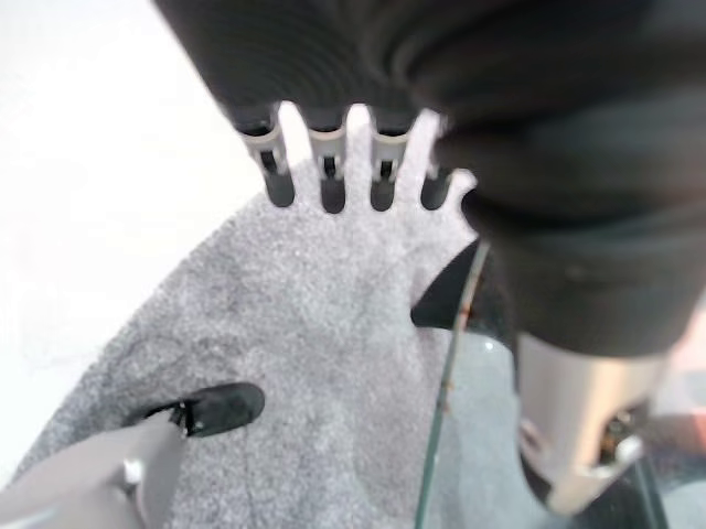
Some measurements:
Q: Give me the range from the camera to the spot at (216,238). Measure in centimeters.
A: 63.2 centimeters.
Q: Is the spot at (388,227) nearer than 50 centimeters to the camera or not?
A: No.
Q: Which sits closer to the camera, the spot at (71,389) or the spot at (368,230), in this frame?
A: The spot at (71,389).
